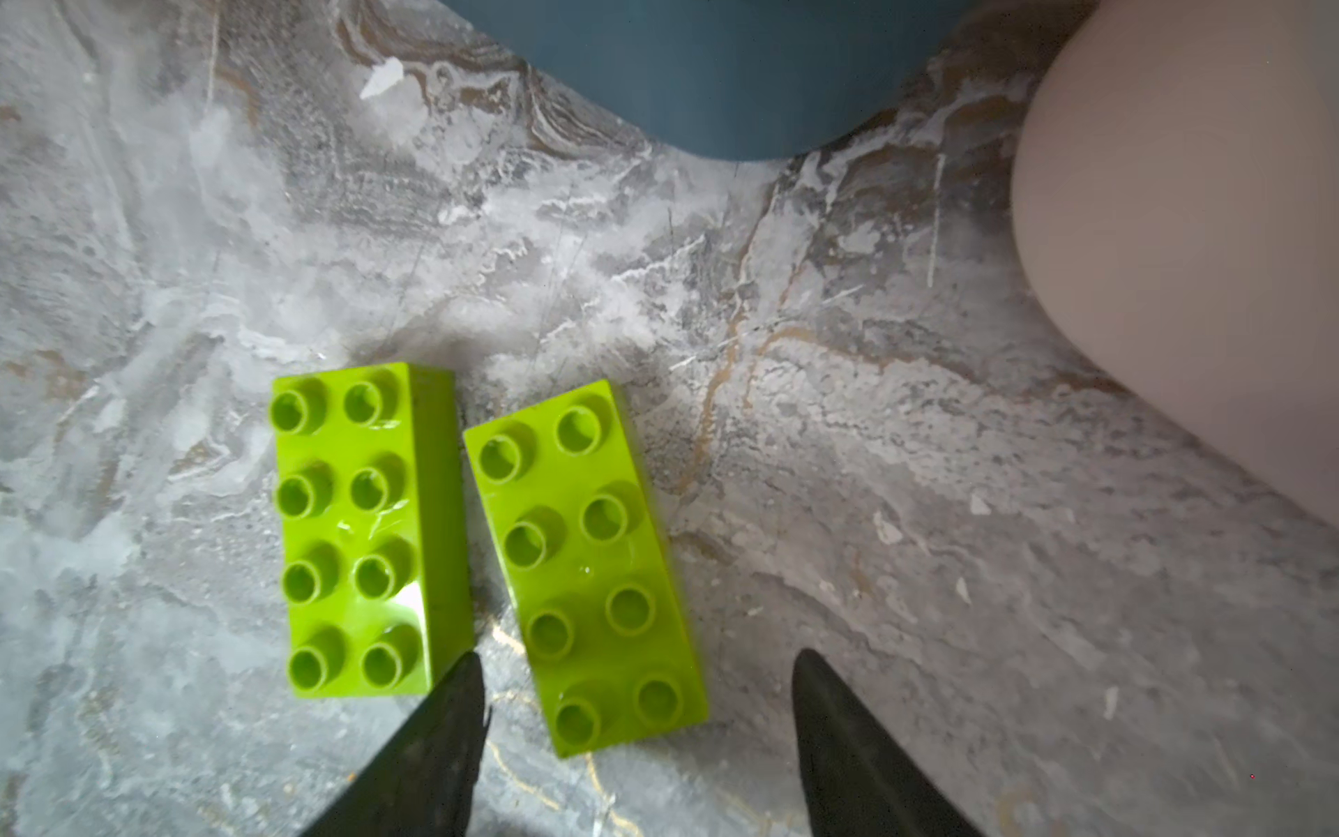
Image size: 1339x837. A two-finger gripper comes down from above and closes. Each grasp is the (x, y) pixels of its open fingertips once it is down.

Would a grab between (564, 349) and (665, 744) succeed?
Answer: Yes

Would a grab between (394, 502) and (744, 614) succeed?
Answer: No

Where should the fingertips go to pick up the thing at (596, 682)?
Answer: [[536, 360], [663, 741]]

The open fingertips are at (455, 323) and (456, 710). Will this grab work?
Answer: Yes

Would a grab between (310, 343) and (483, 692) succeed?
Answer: Yes

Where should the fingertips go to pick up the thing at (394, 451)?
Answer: [[369, 719], [420, 315]]

